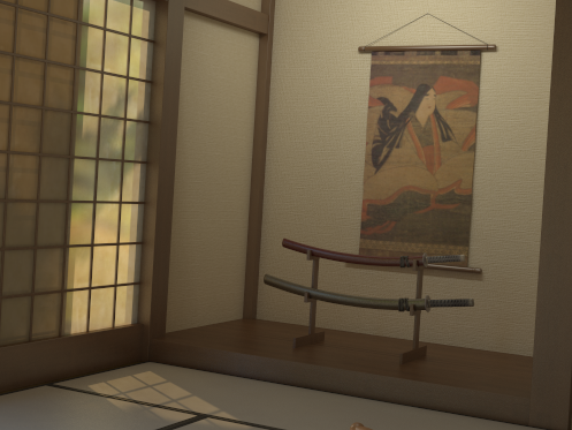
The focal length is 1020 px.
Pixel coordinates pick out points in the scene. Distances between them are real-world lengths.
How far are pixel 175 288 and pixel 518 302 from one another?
7.29 ft

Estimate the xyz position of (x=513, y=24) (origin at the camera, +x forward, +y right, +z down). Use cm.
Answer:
(675, 148, -124)

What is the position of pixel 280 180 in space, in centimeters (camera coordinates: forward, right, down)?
(749, -4, -25)

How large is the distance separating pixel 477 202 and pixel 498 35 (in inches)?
43.4

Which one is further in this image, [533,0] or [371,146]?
[371,146]

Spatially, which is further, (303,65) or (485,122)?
(303,65)

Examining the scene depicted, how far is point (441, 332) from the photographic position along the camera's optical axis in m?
6.97

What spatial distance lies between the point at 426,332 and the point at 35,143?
3.06m

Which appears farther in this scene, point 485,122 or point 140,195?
point 485,122

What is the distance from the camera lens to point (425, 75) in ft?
23.0

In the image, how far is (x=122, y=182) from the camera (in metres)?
6.07

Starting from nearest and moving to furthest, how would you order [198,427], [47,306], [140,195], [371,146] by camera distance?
[198,427] → [47,306] → [140,195] → [371,146]

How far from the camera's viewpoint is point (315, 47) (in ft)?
24.2

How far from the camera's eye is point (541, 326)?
17.3ft

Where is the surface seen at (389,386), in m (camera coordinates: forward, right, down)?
(5.63, 0.56, 0.93)

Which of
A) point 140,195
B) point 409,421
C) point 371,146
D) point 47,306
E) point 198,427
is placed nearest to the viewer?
point 198,427

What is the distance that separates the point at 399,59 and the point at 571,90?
2.04 m

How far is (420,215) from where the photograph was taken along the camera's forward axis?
7.01 m

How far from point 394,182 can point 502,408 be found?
2.14 meters

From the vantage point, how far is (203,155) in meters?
6.87

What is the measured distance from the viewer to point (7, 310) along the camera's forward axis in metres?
5.23

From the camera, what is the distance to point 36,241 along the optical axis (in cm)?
539

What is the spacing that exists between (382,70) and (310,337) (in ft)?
6.34
